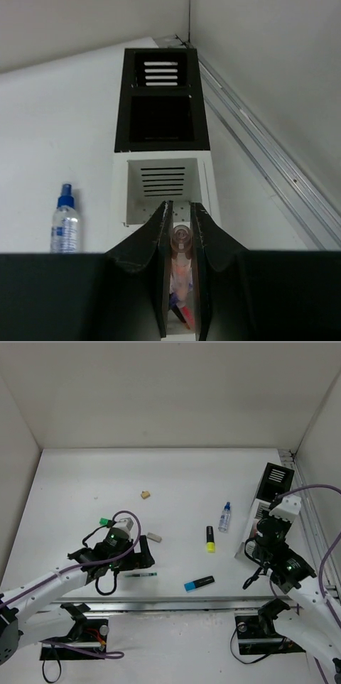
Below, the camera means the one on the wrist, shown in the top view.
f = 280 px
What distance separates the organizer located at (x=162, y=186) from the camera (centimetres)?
35.0 centimetres
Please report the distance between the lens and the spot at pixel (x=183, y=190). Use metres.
0.362 metres
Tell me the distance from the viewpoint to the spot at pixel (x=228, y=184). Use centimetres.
43.3 centimetres
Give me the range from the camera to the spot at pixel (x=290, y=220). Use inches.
16.2 inches
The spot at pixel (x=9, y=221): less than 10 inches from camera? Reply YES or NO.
NO
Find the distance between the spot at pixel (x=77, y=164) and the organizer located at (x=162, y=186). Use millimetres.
174 millimetres
